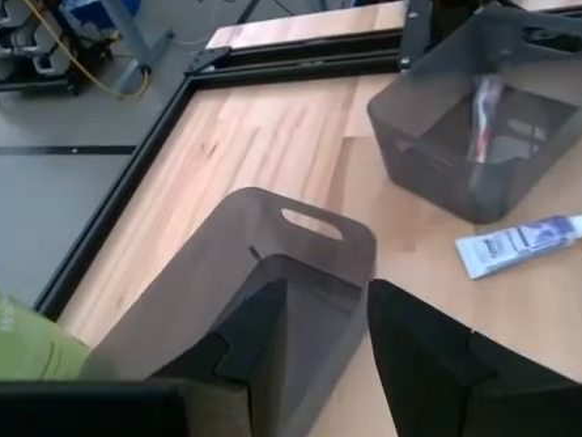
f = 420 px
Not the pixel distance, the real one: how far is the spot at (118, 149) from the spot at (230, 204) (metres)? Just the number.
2.10
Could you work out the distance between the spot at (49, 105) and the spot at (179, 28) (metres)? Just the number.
1.03
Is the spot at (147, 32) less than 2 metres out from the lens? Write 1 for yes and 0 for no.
0
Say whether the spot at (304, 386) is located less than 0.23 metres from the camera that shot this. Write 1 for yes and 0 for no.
0
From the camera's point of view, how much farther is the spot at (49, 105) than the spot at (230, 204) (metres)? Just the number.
2.46
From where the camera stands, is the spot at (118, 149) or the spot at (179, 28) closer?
spot at (118, 149)
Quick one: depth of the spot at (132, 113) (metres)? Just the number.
2.44
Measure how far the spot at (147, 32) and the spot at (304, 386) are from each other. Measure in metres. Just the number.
3.33
